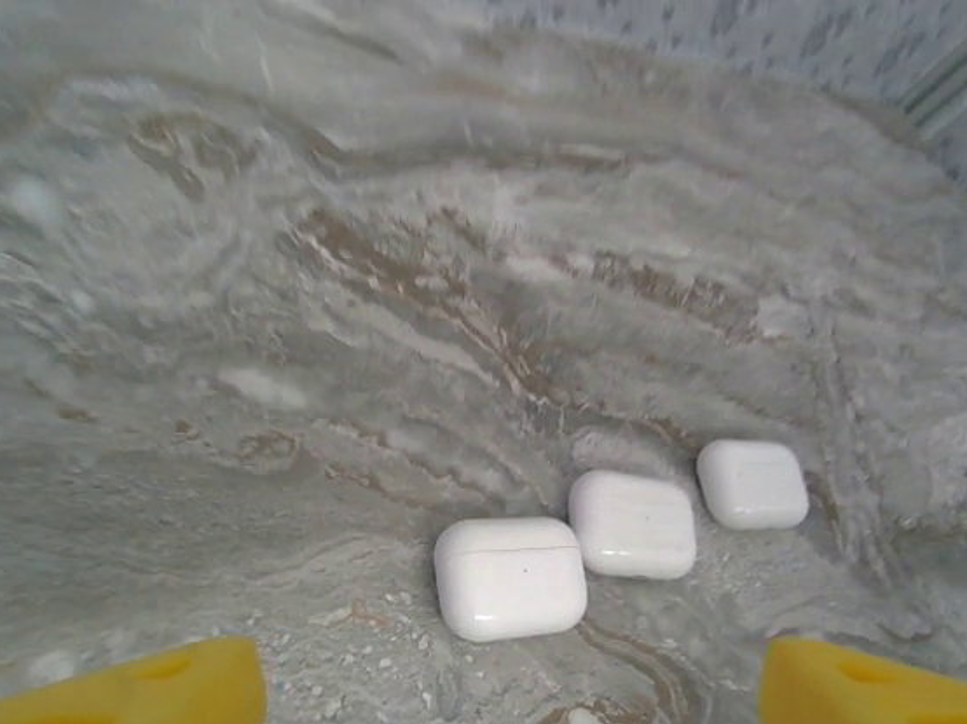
Is the white charging case near [510, 574] more than 2.6 centimetres in width? (Y/N)
Answer: Y
What's the z-distance of the white charging case near [510, 574] from the camera?
Answer: approx. 25.1 centimetres
